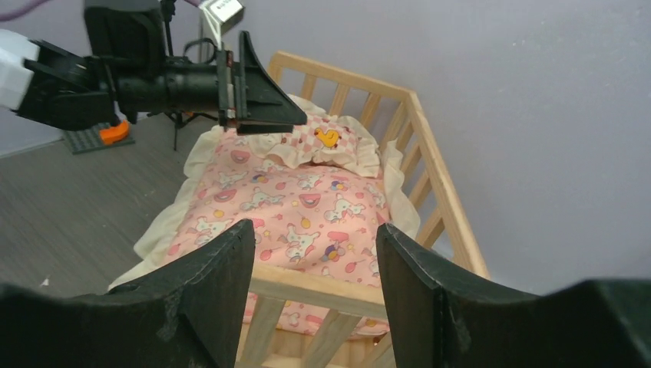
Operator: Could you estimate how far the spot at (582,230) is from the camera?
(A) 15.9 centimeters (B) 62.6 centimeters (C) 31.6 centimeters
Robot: (B) 62.6 centimeters
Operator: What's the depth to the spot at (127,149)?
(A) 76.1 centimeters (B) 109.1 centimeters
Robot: (A) 76.1 centimeters
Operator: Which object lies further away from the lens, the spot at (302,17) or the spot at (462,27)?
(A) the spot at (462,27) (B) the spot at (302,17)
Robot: (B) the spot at (302,17)
